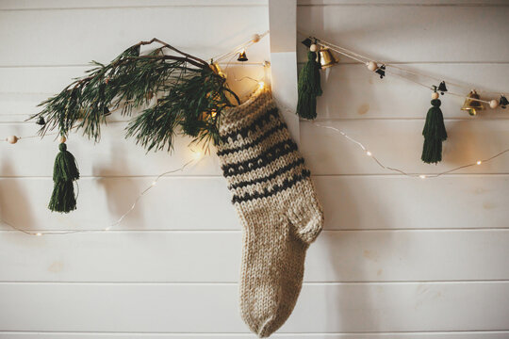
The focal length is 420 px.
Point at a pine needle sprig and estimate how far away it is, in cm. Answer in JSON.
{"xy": [137, 91], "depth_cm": 71.1}
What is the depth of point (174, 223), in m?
0.81
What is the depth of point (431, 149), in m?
0.73
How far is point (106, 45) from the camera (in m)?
0.76
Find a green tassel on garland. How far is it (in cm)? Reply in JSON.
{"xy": [64, 182], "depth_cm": 74.8}
